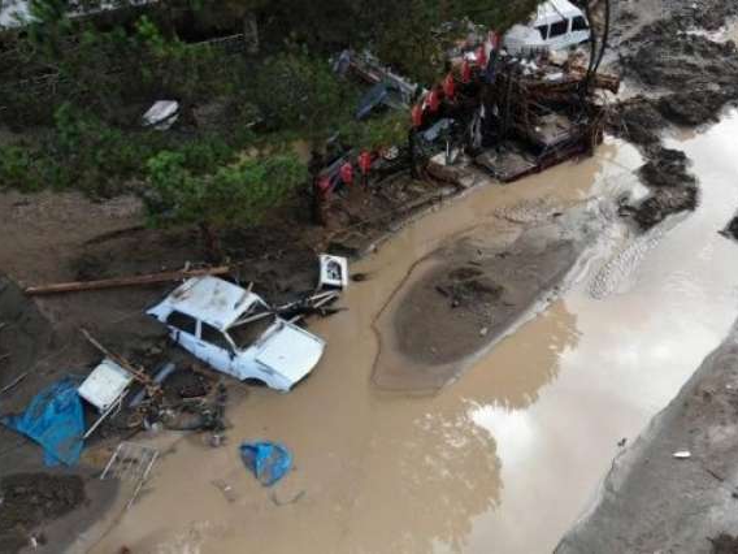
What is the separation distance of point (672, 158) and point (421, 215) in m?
7.26

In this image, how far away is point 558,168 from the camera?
18225mm

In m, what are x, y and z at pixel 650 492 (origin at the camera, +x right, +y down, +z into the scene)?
(4.38, 3.35, 10.67)

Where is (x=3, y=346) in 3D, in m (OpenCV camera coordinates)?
(-6.27, 1.19, 12.38)

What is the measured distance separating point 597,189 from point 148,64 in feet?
38.0

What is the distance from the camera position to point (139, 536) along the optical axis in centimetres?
1036

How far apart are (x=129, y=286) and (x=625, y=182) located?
12.2 meters

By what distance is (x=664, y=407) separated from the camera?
12.2 meters

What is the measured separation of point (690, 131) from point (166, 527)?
17130 millimetres

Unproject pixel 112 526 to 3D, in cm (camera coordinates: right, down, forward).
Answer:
(-373, 363, 1041)

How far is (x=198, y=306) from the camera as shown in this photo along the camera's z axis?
12.2 m

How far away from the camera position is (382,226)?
1607cm

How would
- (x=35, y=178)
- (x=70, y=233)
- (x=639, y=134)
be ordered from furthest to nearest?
(x=639, y=134) > (x=70, y=233) > (x=35, y=178)

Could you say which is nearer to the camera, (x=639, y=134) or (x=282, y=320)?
(x=282, y=320)

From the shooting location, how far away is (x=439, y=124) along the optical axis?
18410 mm

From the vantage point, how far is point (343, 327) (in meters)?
13.8

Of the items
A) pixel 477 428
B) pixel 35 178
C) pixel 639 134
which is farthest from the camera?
pixel 639 134

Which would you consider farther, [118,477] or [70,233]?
[70,233]

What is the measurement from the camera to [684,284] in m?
14.9

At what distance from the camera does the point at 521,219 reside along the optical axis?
16.5 m

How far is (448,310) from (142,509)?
6.55 meters

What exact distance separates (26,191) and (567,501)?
9337mm

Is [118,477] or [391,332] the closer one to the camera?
[118,477]
